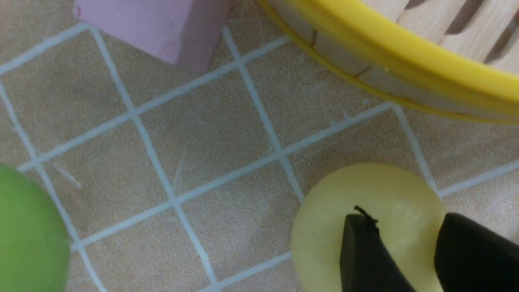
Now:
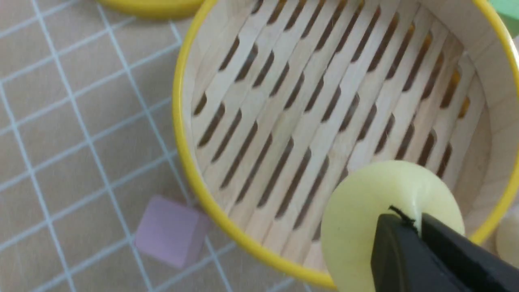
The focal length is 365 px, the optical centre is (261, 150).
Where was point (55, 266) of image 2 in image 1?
out of view
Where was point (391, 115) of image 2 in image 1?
out of view
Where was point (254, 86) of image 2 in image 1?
out of view
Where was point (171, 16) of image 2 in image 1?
out of view
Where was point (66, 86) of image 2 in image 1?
out of view
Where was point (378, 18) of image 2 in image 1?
out of view
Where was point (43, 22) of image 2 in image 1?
out of view
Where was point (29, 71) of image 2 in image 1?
out of view
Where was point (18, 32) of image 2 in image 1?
out of view
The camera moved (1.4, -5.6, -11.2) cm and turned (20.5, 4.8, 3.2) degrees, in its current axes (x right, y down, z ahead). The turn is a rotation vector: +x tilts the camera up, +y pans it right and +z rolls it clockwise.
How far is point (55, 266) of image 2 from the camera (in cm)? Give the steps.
Match in image 1: out of view, so can't triangulate
Depth by eye ≈ 26.1 cm
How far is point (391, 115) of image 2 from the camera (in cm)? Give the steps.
Match in image 1: out of view, so can't triangulate
Depth by eye ≈ 26.1 cm
